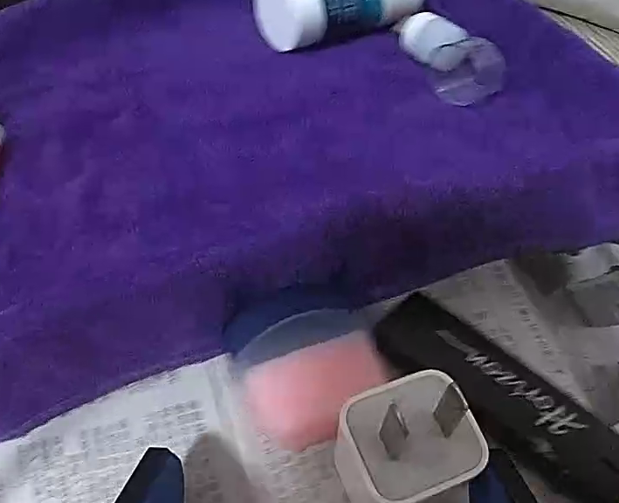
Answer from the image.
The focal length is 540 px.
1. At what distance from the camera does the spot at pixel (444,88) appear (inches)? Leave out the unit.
9
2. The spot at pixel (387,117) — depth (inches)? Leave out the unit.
8
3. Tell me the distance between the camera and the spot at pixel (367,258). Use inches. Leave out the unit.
5
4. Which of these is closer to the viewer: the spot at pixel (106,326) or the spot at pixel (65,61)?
spot at pixel (106,326)
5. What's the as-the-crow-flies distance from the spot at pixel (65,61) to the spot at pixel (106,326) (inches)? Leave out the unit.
7
